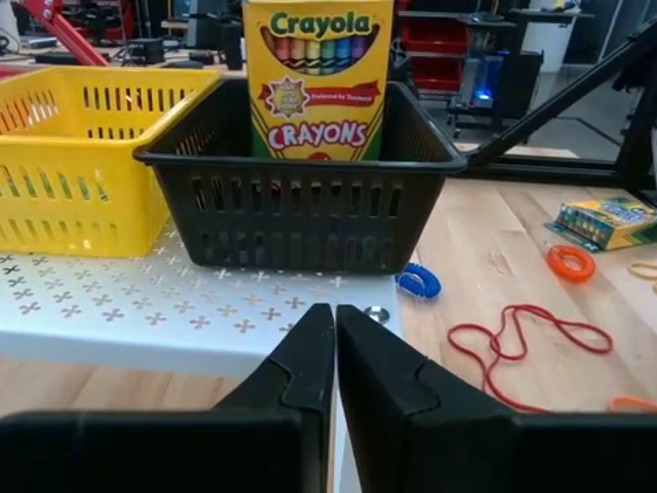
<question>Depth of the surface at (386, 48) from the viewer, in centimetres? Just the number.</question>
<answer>23.0</answer>
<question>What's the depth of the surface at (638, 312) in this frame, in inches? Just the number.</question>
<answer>16.4</answer>
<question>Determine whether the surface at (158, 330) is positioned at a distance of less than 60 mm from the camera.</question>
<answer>no</answer>
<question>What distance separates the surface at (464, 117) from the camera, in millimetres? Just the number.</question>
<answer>3635</answer>
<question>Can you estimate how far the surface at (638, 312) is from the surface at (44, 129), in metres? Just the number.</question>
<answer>0.496</answer>
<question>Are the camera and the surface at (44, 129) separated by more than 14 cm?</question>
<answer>yes</answer>
